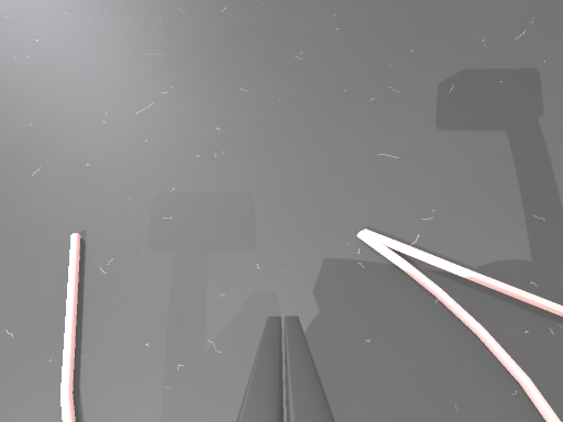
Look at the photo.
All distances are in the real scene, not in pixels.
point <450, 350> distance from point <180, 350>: 11 cm
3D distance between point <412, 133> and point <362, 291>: 10 cm
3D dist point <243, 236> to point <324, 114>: 9 cm
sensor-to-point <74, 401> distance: 14 cm
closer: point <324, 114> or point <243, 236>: Point <243, 236>
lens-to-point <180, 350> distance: 15 cm
